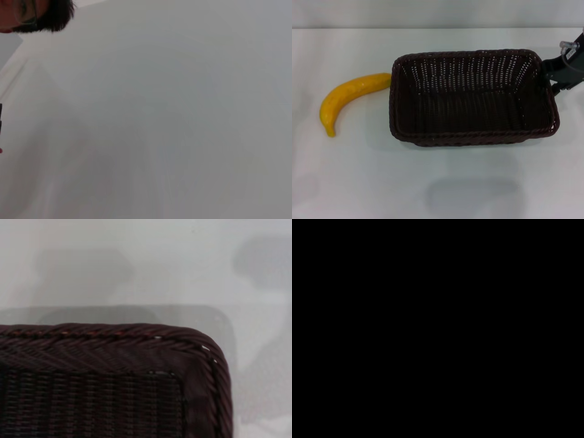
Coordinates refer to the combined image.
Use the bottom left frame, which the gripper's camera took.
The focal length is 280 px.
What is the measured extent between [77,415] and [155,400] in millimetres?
77

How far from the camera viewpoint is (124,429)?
0.871 feet

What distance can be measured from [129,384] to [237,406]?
0.108m

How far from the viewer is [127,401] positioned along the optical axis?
10.60 inches

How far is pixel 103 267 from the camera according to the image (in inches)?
12.09

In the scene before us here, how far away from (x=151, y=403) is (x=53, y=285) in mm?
168

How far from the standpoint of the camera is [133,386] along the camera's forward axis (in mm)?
272

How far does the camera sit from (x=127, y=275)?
11.92 inches

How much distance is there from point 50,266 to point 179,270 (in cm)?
14.5

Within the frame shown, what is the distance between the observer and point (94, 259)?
310mm

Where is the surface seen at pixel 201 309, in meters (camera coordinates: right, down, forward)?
(0.054, -0.020, 0.289)

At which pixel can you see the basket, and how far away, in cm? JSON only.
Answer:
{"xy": [114, 378], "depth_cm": 27.5}

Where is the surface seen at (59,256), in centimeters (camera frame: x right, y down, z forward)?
(-10.0, -8.2, 31.3)

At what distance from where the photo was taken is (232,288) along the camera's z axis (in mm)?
292

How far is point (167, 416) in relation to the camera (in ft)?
0.872
